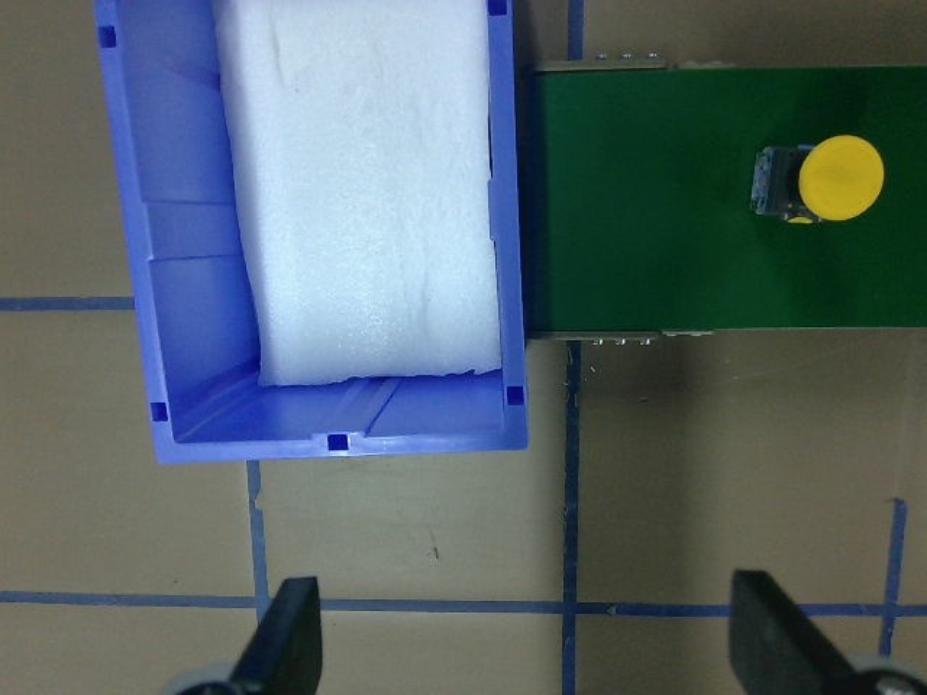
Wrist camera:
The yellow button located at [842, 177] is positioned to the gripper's right.
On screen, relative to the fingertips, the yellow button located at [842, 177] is higher.
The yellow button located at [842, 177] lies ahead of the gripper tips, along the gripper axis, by 17.0cm.
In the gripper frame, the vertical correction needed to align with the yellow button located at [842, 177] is 12.0cm up.
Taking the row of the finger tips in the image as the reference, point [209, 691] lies below it.
